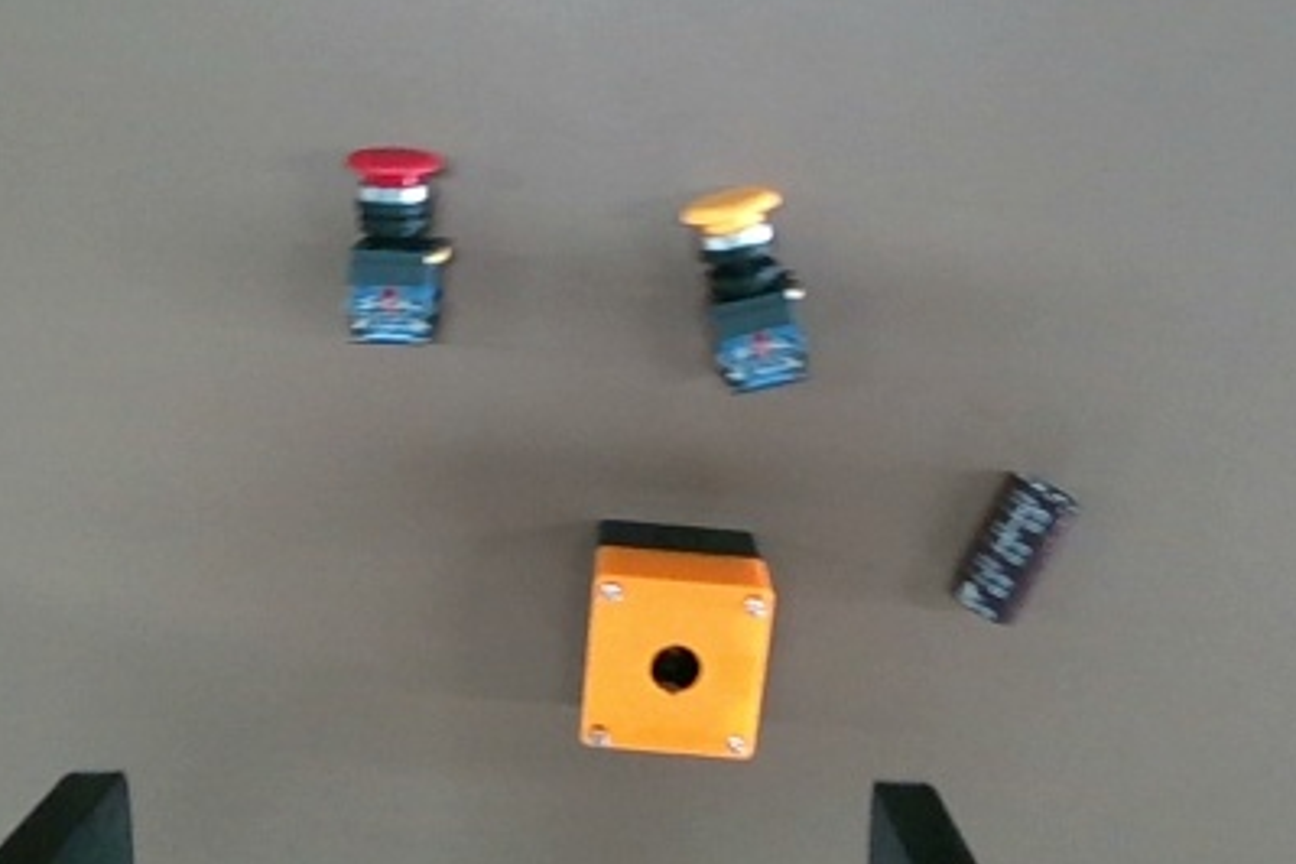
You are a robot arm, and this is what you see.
Q1. Any idea how wide the orange box is? Report lengths in cm. No need to be exact. Just the number.
A1. 7

Q2. What's the camera depth reading for the orange box? Report lengths in cm. No need to be exact. Just the number.
A2. 51

